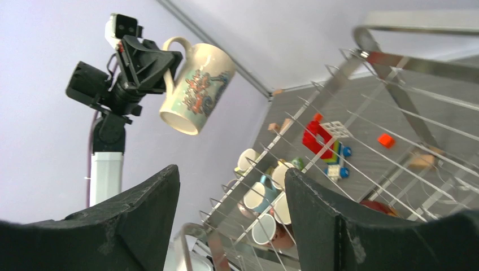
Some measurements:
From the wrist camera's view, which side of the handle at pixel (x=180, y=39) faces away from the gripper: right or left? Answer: left
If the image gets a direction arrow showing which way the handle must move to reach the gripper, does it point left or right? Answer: right
